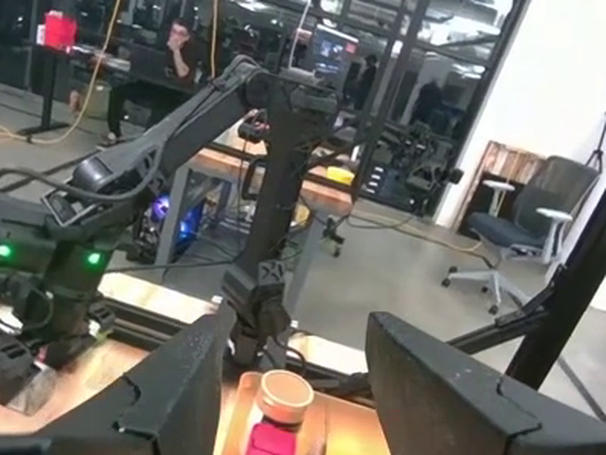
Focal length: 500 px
Weighing the point at (339, 203) against the point at (312, 11) for camera distance, the nearer is the point at (339, 203).
Between the point at (121, 37) and the point at (339, 203), the distance is 3.26 meters.
The range from the camera to the point at (121, 37) is 4.24 meters.
In this photo, of the point at (545, 309) and the point at (440, 246), the one closer to the camera is the point at (545, 309).
The point at (440, 246) and the point at (562, 234) sit about 1.12 meters from each other.
The scene depth at the point at (562, 9) is 4.38 meters.
The camera sees the point at (562, 234) at a depth of 3.85 meters.
